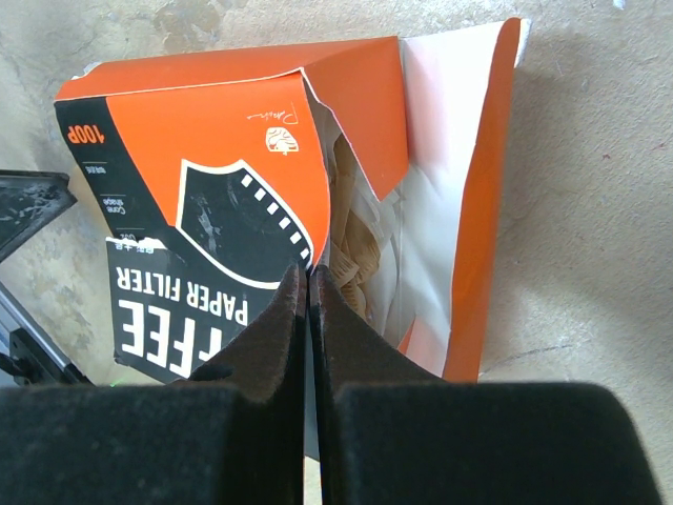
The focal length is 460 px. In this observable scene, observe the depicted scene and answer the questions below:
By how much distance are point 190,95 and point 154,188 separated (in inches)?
1.60

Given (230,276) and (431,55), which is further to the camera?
(230,276)

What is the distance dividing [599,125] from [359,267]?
79 millimetres

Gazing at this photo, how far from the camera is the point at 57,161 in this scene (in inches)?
10.69

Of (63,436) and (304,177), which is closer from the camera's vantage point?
(63,436)

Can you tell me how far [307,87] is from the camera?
10.8cm

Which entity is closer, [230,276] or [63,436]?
[63,436]

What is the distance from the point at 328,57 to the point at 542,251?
88 mm

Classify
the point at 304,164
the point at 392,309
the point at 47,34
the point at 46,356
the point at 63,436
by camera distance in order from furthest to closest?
the point at 46,356
the point at 47,34
the point at 392,309
the point at 304,164
the point at 63,436

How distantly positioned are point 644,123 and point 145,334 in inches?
7.14

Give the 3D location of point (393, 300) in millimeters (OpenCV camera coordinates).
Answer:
(18, 15, 145)

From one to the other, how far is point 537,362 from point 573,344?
1.2cm

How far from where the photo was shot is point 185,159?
0.450ft

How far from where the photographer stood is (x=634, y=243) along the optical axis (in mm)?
133

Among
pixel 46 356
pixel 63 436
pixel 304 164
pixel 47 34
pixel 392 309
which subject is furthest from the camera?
pixel 46 356

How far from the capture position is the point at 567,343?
5.73 inches

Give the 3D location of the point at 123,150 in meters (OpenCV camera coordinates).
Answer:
(-0.071, -0.034, 0.148)

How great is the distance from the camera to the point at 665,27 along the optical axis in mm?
122

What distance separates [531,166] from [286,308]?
93 mm

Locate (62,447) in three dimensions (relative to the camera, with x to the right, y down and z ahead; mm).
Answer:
(-19, 13, 30)

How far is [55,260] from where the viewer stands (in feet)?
1.03

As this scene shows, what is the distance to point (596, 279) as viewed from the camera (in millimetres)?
139

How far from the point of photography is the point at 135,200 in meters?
0.16
